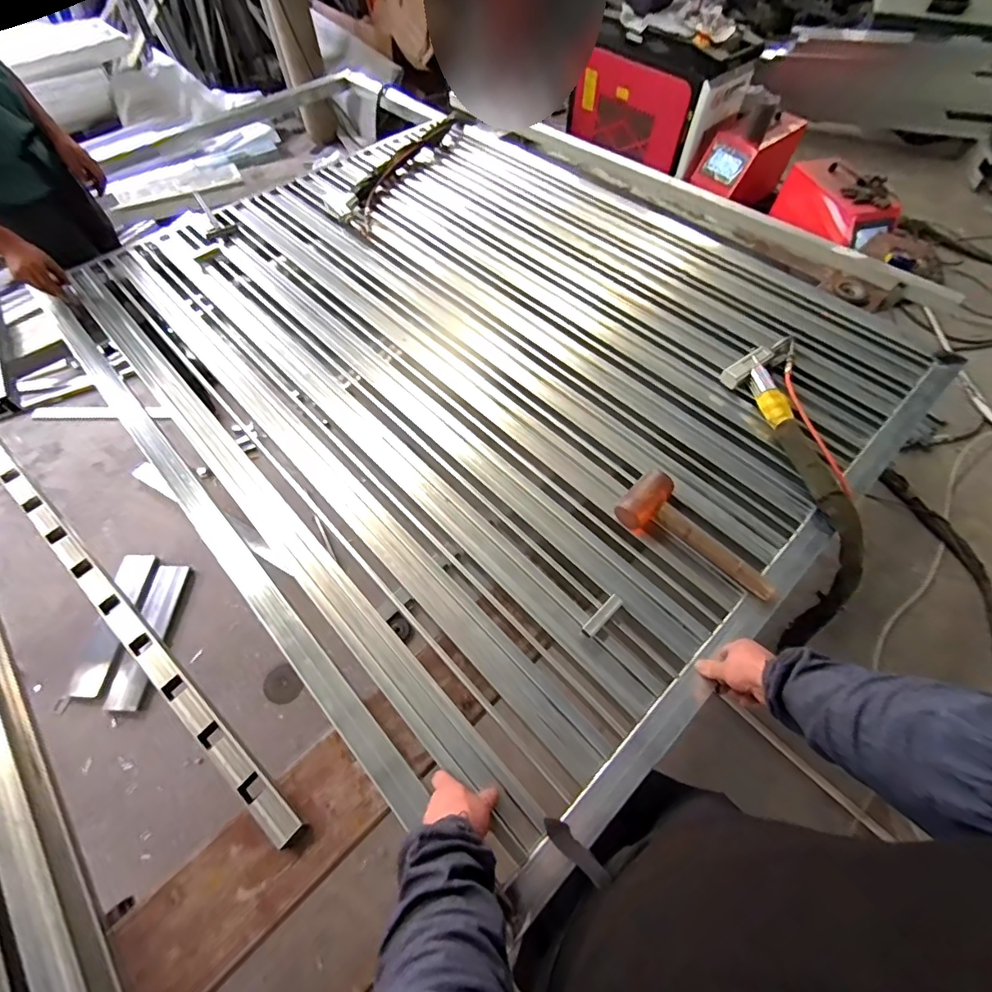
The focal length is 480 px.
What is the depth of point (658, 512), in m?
0.819
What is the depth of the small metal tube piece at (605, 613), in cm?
77.1
